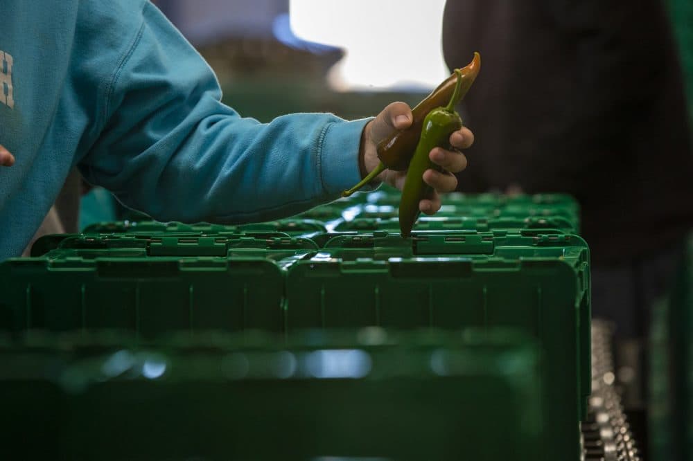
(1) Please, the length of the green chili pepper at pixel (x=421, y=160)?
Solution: approximately 0.19 m
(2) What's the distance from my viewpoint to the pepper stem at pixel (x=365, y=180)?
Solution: approximately 1.67 m
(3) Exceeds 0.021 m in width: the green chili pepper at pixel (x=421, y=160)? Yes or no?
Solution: yes
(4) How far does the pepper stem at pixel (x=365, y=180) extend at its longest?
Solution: approximately 0.06 m
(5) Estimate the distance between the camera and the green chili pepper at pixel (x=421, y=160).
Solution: approximately 1.58 m
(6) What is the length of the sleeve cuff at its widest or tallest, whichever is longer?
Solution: approximately 0.09 m
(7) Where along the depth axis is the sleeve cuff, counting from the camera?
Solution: approximately 1.74 m
